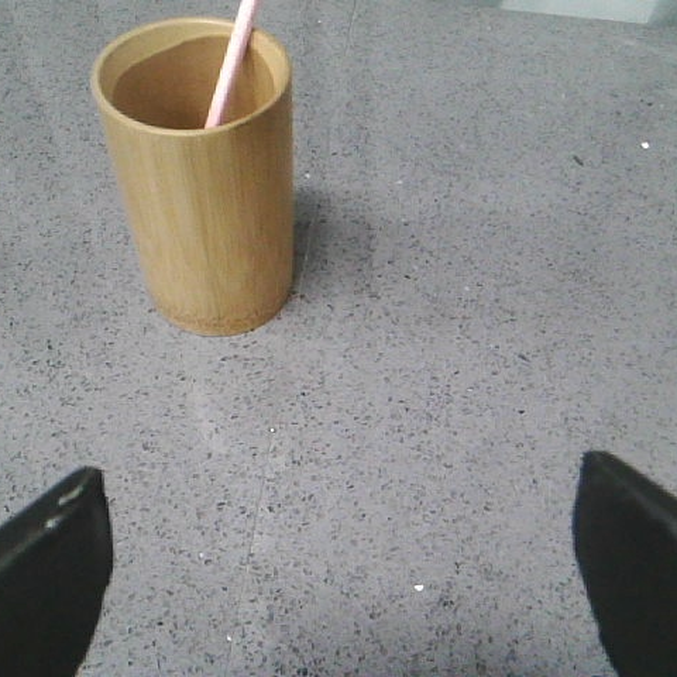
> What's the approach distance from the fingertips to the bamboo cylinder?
The forward offset of the bamboo cylinder from the gripper's fingertips along the gripper's pointing direction is 0.180 m.
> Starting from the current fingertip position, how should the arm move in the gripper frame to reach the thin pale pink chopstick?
Relative to the jaws and in their own frame, the thin pale pink chopstick is 0.046 m left, 0.081 m up and 0.224 m forward.
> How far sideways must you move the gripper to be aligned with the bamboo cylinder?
Seen from the wrist camera, the bamboo cylinder is offset from the fingertips by 0.057 m left.
